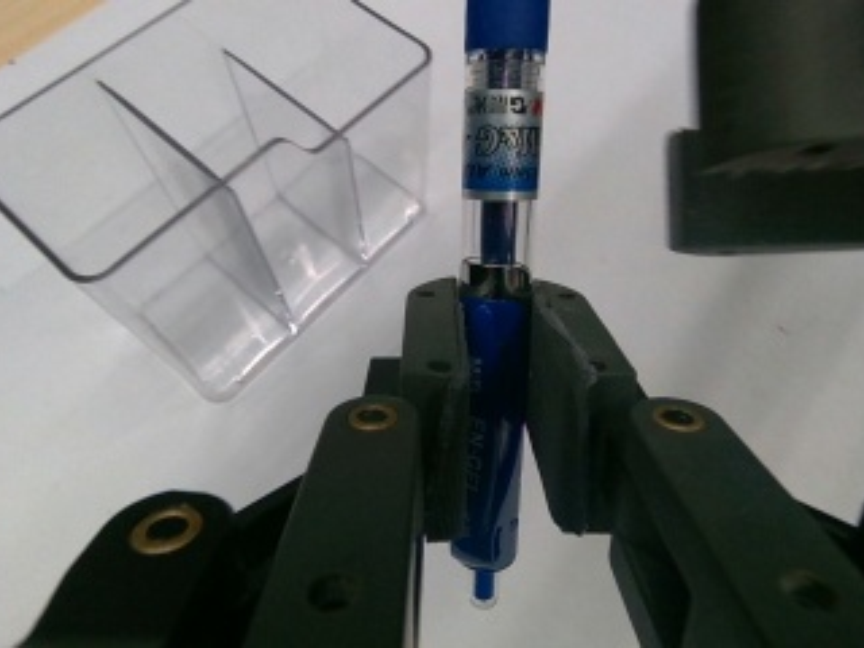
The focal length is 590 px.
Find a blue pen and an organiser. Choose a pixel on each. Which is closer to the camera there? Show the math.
Blue pen: pixel (492, 454), depth ≈ 11.3 cm
Organiser: pixel (201, 171), depth ≈ 15.9 cm
Comparison: 11.3 < 15.9
Answer: blue pen
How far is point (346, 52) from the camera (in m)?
0.214
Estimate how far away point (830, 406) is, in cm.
24.0
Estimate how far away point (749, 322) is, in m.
0.254
